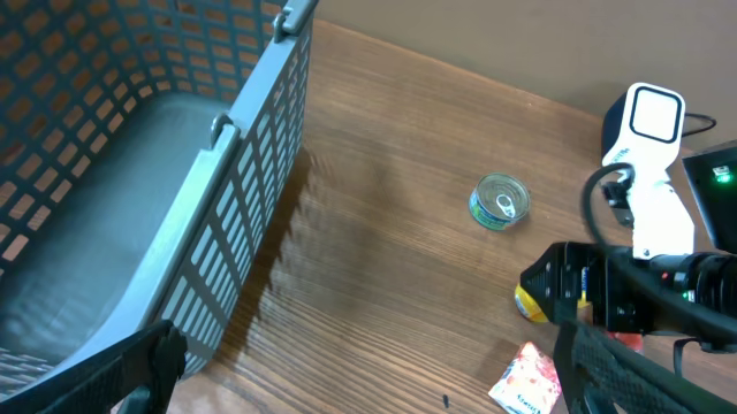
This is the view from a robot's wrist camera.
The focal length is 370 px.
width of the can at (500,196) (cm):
7.2
